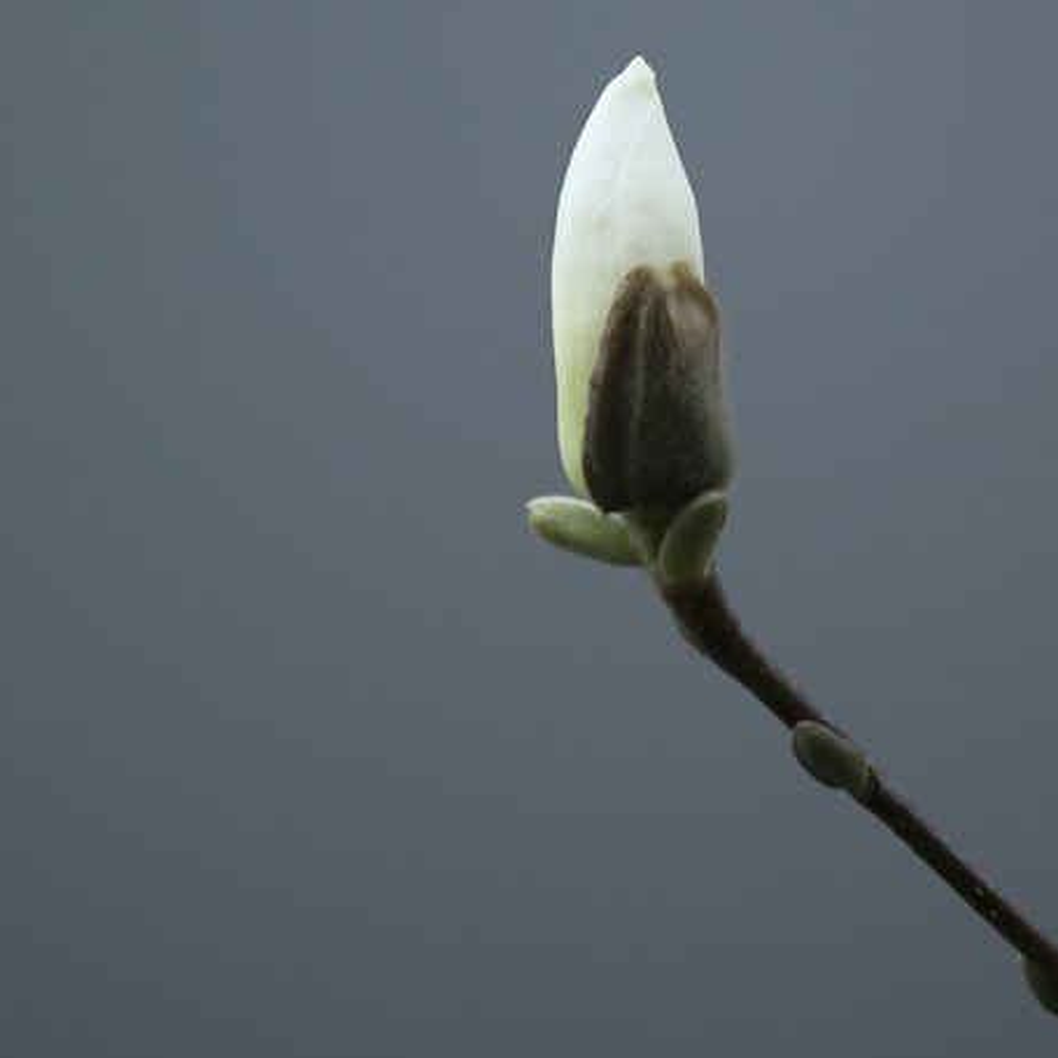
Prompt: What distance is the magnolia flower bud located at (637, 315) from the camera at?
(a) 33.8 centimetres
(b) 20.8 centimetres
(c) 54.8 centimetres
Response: (a) 33.8 centimetres

